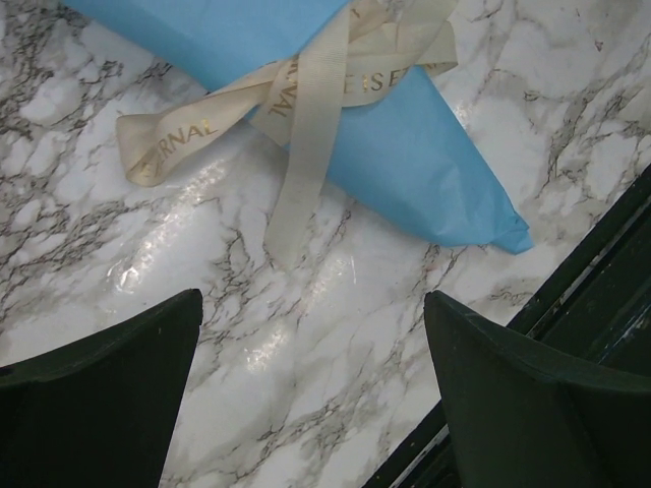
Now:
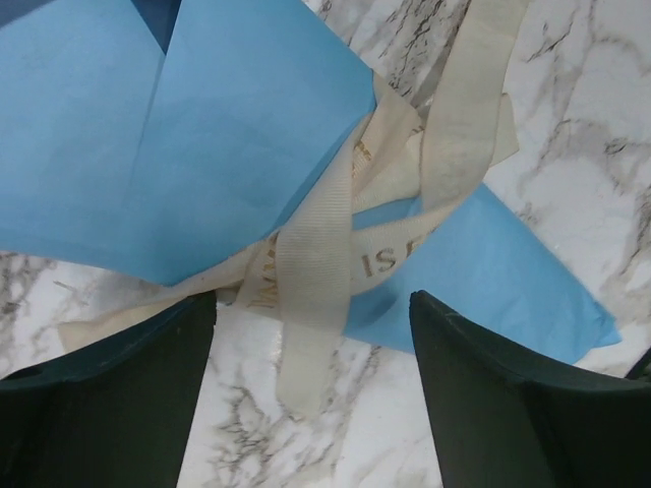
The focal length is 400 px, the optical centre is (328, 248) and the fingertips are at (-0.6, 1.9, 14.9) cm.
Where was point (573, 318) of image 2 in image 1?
[494, 205]
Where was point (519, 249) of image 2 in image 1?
[453, 133]
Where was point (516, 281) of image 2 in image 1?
[450, 153]
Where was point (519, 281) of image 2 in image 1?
[453, 154]
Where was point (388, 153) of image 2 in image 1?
[370, 24]
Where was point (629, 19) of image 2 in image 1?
[540, 8]
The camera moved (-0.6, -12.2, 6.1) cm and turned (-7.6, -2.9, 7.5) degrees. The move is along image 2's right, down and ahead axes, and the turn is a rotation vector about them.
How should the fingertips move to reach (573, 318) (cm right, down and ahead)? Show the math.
In image 1: (494, 205)
Lens distortion: small
Corrected for the turn = (494, 205) rotated by (7.6, 2.9, -7.5) degrees = (512, 125)
Disparity in y = 125 - 318 = -193 px
Pixels from centre = 125 - 248 = -123 px
Depth = (focal length · move down - pixels from centre · move ahead) / disparity = (400 · (-12.2) - (-123) · 6.1) / (-193) = (-4880 - (-750.3)) / (-193) = -4129.7 / (-193) = 21.4 cm
Right of the camera ≈ 13.3 cm
Down from the camera ≈ 3.8 cm
From the fingertips = (right, down, depth) - fingertips = (13.3, 3.8, 21.4) - (-0.6, 1.9, 14.9) = (13.9, 1.9, 6.5) cm
Between the fingers? no
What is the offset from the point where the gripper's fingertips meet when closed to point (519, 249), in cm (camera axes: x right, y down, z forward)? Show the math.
In image 1: (453, 133)
Lens distortion: small
Corrected for the turn = (453, 133) rotated by (7.6, 2.9, -7.5) degrees = (462, 52)
Disparity in y = 52 - 249 = -197 px
Pixels from centre = 52 - 248 = -196 px
Depth = (focal length · move down - pixels from centre · move ahead) / disparity = (400 · (-12.2) - (-196) · 6.1) / (-197) = (-4880 - (-1195.6)) / (-197) = -3684.4 / (-197) = 18.7 cm
Right of the camera = (x - centre x) · depth / focal length = (519 - 328) · 18.7 / 400 = 8.9 cm
Down from the camera = (y - centre y) · depth / focal length = (249 - 248) · 18.7 / 400 = 0.0 cm
From the fingertips = (right, down, depth) - fingertips = (8.9, 0.0, 18.7) - (-0.6, 1.9, 14.9) = (9.5, -1.9, 3.8) cm
Between the fingers? no
